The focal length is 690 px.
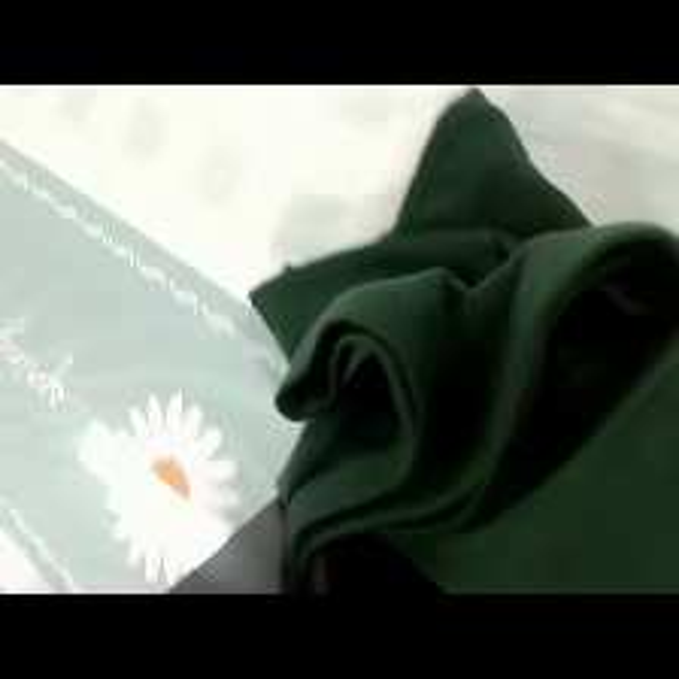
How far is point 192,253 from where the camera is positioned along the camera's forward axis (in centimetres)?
44.8

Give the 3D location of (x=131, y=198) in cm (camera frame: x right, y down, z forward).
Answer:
(-11.2, -12.3, 48.0)

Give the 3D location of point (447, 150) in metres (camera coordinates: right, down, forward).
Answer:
(0.075, -0.112, 0.342)

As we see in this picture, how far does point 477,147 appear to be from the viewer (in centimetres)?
33.3

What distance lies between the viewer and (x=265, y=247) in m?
0.411

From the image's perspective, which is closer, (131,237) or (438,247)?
(438,247)

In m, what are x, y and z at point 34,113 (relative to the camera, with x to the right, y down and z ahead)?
(-0.202, -0.205, 0.541)

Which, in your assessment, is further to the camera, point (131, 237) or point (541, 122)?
point (131, 237)

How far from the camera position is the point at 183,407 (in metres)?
0.454

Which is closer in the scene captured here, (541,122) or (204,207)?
(541,122)

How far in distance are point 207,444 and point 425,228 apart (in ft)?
0.637

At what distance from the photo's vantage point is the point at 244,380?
1.390ft

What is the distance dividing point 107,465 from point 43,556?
0.311 feet

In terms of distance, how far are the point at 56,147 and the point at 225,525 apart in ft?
1.032

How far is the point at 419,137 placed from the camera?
35.2cm

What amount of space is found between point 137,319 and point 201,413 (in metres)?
0.086

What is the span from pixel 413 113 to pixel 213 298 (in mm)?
163

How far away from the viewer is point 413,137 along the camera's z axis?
13.93 inches

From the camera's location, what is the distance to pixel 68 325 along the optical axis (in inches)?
20.34

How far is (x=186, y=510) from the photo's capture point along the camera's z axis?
1.495 ft

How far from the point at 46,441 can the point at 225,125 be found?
0.883ft
